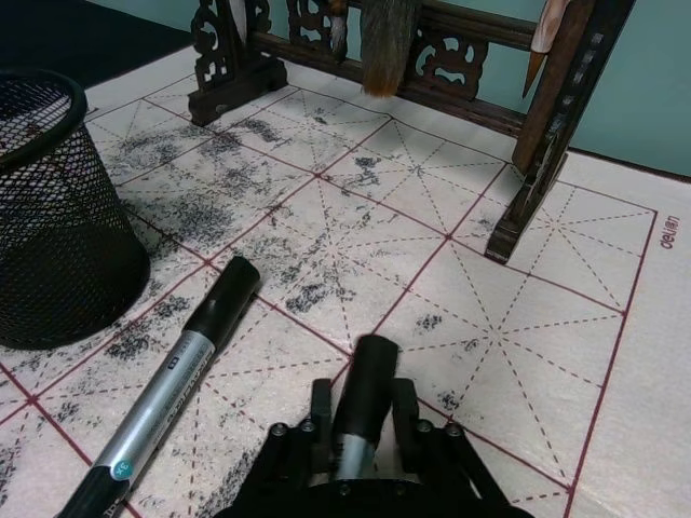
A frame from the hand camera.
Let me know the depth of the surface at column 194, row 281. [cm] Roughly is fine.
23 centimeters, roughly.
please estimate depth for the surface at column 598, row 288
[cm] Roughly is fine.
22 centimeters, roughly.
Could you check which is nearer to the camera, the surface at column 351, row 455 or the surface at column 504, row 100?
Should be the surface at column 351, row 455.
